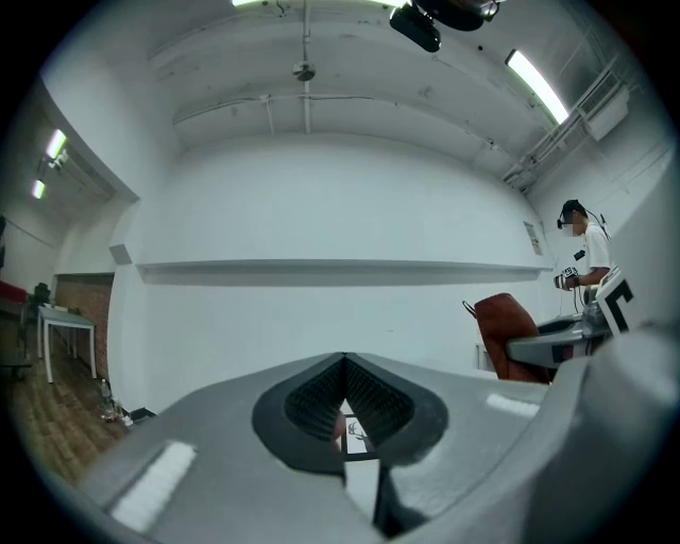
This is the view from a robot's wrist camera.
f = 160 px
Determine whether the spot at (369, 169) is located at a distance greater than 0.7 m from the camera. Write 1 for yes and 0 for no.

1

What depth would a depth sensor at the camera report for the spot at (282, 204)?

1.061 m

Would you say the spot at (392, 341) sits under 2 m away from the camera? Write 1 for yes and 0 for no.

1

From where this photo was taken, how far away is the spot at (389, 228)?

1.096 m

Need depth of the spot at (409, 333) from the camera.

1.042 m

How far is the spot at (319, 169) located from the spot at (325, 160)?

0.134 m

